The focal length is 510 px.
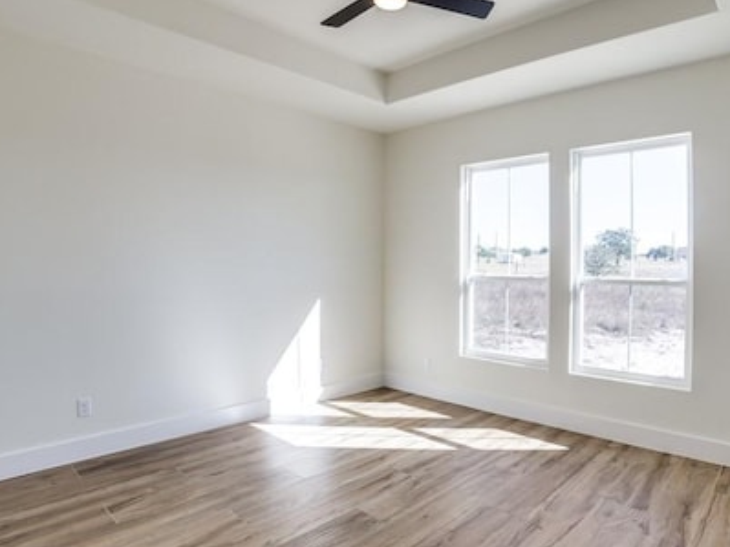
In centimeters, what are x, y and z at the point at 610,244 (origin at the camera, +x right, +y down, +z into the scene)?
(190, -23, 386)

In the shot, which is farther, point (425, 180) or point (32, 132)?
point (425, 180)

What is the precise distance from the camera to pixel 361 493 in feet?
9.93

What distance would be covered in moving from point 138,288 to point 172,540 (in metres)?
1.84

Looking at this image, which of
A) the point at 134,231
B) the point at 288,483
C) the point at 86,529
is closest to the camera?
the point at 86,529

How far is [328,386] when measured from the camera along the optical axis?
16.5 ft

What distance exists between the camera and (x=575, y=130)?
156 inches

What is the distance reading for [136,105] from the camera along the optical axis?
12.3ft

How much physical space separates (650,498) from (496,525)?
0.98 m

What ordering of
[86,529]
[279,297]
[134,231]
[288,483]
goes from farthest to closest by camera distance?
1. [279,297]
2. [134,231]
3. [288,483]
4. [86,529]

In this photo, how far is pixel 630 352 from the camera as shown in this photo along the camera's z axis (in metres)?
3.78

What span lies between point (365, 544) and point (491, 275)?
9.28 ft

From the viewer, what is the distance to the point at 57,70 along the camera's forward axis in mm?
3405

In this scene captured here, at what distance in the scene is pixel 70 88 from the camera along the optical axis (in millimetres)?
3458

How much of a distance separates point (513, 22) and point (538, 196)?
1.47 m

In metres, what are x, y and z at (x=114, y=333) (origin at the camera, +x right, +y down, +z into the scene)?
(-1.73, 0.42, 3.69)

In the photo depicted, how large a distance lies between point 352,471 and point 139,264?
82.1 inches

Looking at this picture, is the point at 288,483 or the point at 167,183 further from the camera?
the point at 167,183

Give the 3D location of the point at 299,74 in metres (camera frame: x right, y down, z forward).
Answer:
(-0.47, -1.46, 3.77)

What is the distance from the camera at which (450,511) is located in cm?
279

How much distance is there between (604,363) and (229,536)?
2933mm

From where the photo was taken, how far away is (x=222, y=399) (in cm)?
428

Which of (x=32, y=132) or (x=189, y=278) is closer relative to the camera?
(x=32, y=132)
